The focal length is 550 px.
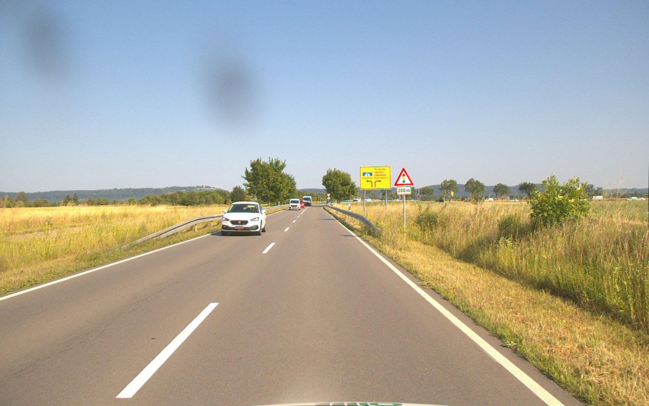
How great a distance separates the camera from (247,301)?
841cm

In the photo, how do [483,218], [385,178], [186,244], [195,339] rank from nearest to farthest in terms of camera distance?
[195,339] → [483,218] → [186,244] → [385,178]

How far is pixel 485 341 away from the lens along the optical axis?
612 centimetres

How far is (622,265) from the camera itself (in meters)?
8.99

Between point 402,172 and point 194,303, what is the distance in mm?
15503

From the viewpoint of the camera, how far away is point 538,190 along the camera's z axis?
1379 centimetres

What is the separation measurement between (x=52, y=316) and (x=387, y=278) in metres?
6.17

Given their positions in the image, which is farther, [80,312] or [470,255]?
[470,255]

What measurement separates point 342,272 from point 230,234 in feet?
47.4

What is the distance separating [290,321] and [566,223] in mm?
7682

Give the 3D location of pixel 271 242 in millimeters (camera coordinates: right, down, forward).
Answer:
(-2112, 1488, 19792)

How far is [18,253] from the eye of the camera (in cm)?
1527

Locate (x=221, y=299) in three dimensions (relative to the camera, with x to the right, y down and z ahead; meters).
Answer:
(-1.69, 1.49, 8.50)

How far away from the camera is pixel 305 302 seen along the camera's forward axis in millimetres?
8301

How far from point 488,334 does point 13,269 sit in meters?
11.7

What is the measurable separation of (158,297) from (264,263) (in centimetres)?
504

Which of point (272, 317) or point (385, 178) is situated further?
point (385, 178)

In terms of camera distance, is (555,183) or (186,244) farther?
(186,244)

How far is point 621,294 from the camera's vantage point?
814 cm

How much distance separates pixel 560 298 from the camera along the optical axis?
29.0 feet

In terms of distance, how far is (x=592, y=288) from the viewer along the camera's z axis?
28.5 feet

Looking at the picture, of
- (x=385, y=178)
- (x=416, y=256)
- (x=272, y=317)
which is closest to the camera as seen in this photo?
(x=272, y=317)

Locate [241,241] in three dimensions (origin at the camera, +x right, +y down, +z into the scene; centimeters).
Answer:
(-336, 151, 2068)
